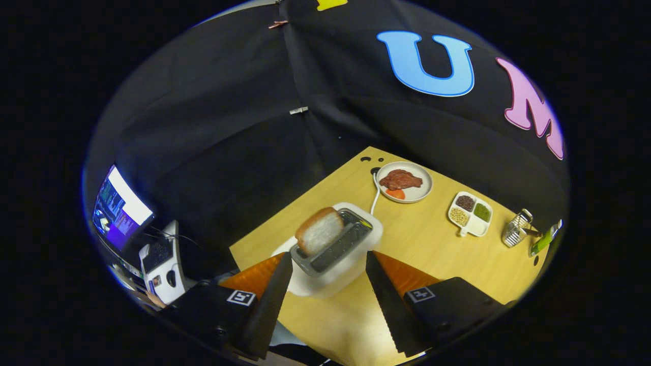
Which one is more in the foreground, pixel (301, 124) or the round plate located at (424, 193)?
the round plate located at (424, 193)

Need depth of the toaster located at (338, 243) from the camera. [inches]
10.6 in

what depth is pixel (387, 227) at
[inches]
17.6 in

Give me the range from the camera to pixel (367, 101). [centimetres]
63.1 cm

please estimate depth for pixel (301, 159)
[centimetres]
94.1 cm

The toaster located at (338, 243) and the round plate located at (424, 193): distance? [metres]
0.393 m

